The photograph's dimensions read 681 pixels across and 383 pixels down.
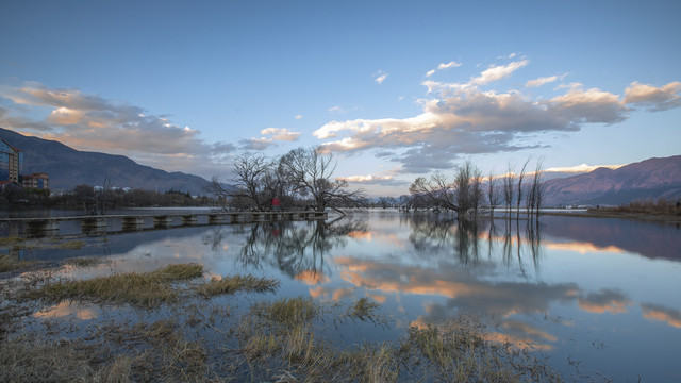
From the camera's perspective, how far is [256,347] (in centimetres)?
391

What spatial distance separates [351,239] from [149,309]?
12.3 meters

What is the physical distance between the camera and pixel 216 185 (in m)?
40.1

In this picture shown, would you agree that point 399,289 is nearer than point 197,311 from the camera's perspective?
No

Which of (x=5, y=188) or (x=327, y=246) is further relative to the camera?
(x=5, y=188)

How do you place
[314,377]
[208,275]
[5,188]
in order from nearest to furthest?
[314,377] → [208,275] → [5,188]

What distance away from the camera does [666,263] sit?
34.9ft

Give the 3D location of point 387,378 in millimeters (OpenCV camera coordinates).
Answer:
(512, 2018, 3338)

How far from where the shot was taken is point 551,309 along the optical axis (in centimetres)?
588

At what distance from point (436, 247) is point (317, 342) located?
11.1 metres

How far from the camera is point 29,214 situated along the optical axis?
41.6 meters

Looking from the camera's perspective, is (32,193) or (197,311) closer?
(197,311)

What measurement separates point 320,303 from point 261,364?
97.5 inches

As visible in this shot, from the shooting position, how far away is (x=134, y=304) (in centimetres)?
579

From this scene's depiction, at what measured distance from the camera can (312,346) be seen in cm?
396

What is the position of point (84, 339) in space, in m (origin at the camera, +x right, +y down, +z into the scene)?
(-3.46, 2.00, 4.17)

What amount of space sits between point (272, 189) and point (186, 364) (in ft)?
131

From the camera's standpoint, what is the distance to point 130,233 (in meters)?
20.0

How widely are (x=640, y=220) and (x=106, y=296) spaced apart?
45.5 meters

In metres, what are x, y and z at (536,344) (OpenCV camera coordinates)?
(2.75, 2.14, 4.33)

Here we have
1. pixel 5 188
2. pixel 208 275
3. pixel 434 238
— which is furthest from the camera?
pixel 5 188

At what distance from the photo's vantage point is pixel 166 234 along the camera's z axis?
782 inches

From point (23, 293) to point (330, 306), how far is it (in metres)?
6.13
